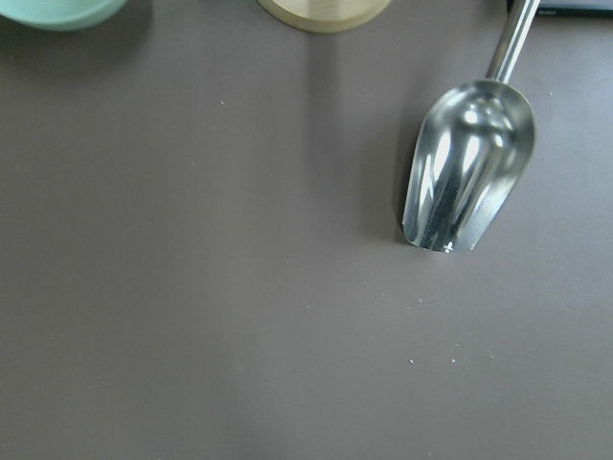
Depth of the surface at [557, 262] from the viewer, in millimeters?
about 412 mm
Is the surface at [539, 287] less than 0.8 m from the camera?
yep
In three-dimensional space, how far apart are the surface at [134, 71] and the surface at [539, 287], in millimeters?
about 404 mm
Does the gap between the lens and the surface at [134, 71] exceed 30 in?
nope
